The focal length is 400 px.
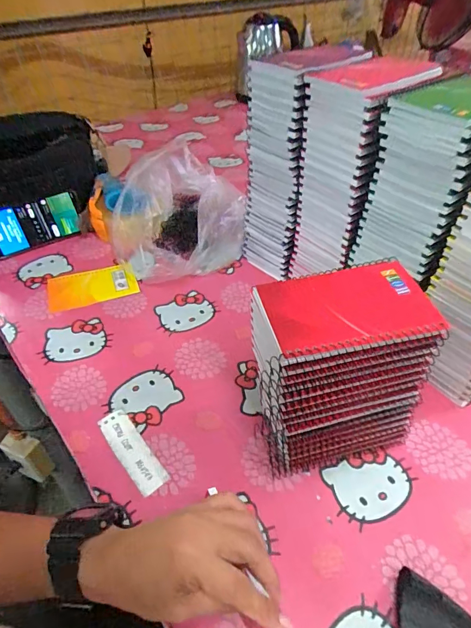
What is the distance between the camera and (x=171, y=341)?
541 mm

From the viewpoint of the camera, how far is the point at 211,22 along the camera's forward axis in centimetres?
124.6

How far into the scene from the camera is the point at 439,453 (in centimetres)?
42.4

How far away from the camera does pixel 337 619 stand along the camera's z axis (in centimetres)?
32.3

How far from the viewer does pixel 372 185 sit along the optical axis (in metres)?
0.429

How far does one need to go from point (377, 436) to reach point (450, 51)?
2.061m

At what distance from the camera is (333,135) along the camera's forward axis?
430 mm

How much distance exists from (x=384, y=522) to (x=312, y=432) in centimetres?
11.3

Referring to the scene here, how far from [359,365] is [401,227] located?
185mm

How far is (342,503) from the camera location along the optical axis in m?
0.388

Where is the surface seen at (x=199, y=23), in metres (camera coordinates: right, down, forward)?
(-0.110, -0.896, 1.238)

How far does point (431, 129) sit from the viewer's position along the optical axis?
35.4 centimetres

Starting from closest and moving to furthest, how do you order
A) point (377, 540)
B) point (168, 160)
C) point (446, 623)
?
point (446, 623) → point (377, 540) → point (168, 160)

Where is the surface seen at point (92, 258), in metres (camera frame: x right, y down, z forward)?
(-0.242, -0.094, 0.677)

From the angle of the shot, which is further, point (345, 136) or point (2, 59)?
point (2, 59)

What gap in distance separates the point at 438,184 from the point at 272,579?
0.353 m

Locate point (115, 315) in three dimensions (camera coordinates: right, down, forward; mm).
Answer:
(-173, 2, 578)

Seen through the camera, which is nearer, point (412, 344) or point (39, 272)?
point (412, 344)

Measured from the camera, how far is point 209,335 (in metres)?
0.553

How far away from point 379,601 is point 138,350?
0.369m

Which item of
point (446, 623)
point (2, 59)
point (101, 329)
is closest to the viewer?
point (446, 623)

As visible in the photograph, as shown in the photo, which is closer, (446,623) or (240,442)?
(446,623)

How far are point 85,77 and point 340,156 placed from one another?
111.8 cm
